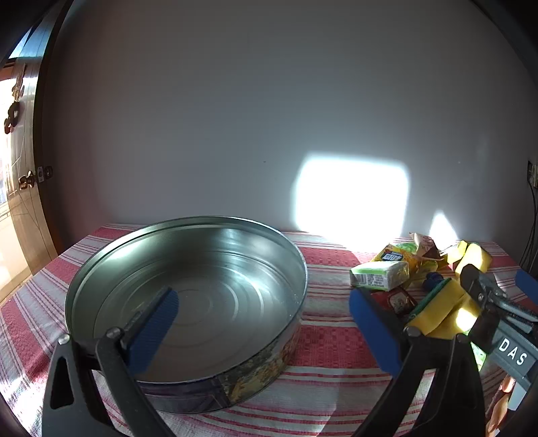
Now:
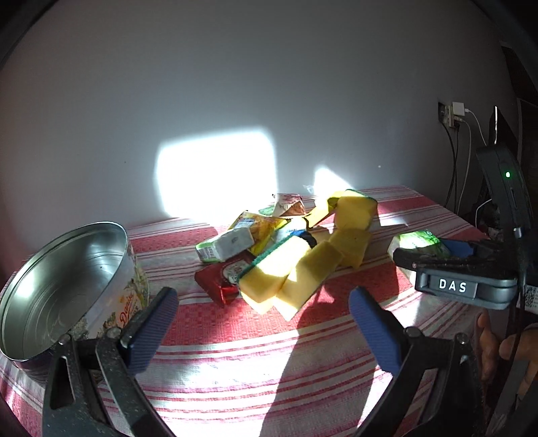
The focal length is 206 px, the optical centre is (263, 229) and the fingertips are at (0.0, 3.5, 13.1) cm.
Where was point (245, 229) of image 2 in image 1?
[404, 264]
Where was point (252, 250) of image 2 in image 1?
[404, 285]
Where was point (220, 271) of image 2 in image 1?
[387, 300]
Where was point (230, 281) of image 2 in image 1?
[395, 311]
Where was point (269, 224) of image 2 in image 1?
[416, 262]
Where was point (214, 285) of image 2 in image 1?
[390, 314]
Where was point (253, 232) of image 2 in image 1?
[408, 268]
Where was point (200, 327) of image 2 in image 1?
[361, 351]
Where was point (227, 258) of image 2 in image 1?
[391, 289]
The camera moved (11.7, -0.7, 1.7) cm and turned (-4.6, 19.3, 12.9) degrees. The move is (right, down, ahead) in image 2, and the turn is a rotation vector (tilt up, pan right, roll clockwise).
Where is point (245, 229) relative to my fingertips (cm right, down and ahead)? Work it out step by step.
In image 1: (404, 264)
Lens distortion: too large to triangulate
Depth: about 23.3 cm
Right of the camera = (x - centre x) * depth / focal length = (245 - 263) * 23.3 / 206 = -2.0 cm
Down from the camera = (y - centre y) * depth / focal length = (229 - 229) * 23.3 / 206 = 0.0 cm
Offset = (right, down, depth) - fingertips = (-2.0, 0.0, 23.3) - (0.0, 3.5, 13.1) = (-2.0, -3.5, 10.2) cm
Would closing now pinch that exact spot? no
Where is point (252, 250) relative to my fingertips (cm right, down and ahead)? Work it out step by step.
In image 1: (404, 285)
Lens distortion: too large to triangulate
Depth: about 24.6 cm
Right of the camera = (x - centre x) * depth / focal length = (252 - 263) * 24.6 / 206 = -1.3 cm
Down from the camera = (y - centre y) * depth / focal length = (250 - 229) * 24.6 / 206 = 2.5 cm
Offset = (right, down, depth) - fingertips = (-1.3, 2.5, 24.6) - (0.0, 3.5, 13.1) = (-1.3, -1.0, 11.5) cm
Would closing now pinch that exact spot? no
